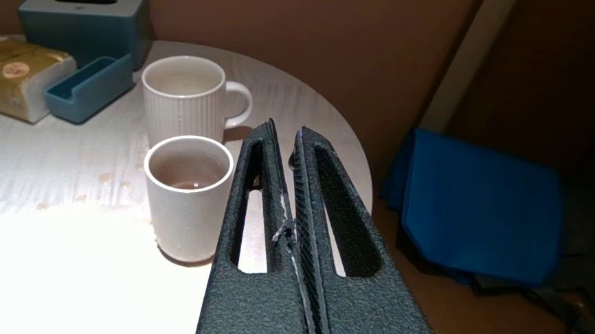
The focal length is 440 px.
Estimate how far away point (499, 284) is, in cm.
75.9
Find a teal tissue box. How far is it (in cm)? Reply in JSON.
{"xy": [87, 21], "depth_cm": 63.1}
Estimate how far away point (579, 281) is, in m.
0.787
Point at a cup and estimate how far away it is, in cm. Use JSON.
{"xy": [188, 160], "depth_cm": 40.0}
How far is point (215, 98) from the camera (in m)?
0.477
